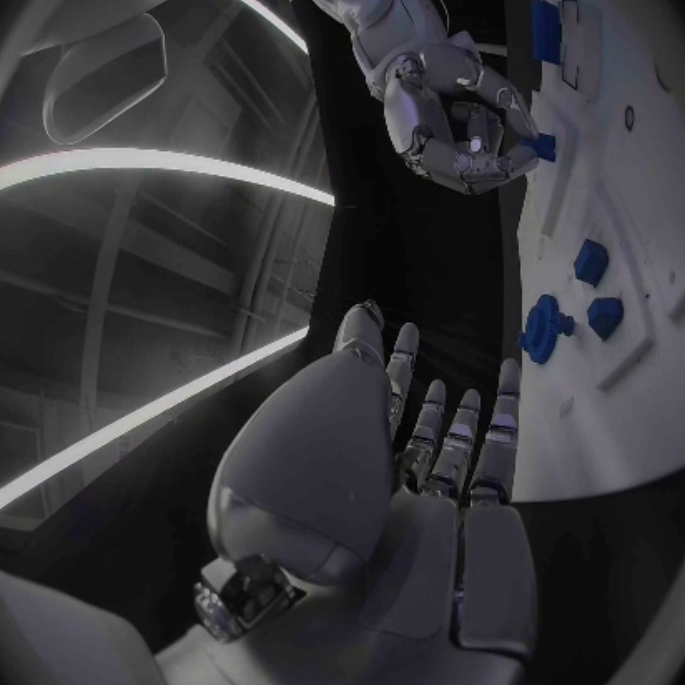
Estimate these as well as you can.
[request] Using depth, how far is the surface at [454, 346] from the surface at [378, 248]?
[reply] It comes to 68.0 cm.
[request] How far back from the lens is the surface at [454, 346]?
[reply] Depth: 109.2 cm.
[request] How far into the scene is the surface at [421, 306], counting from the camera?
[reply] 121.2 cm or so.
